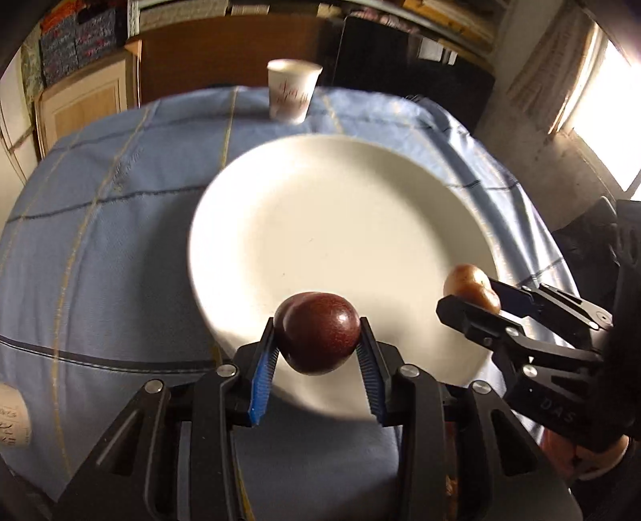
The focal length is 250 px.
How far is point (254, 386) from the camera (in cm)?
7.2
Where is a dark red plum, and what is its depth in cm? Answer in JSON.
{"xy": [319, 338], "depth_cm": 9.4}
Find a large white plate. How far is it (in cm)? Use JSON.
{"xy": [340, 224], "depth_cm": 21.4}
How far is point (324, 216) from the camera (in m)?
0.215
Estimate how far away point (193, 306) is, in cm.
15.6
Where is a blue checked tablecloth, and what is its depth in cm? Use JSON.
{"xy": [120, 224], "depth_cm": 17.6}
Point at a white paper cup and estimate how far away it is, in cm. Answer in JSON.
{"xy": [293, 90], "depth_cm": 25.9}
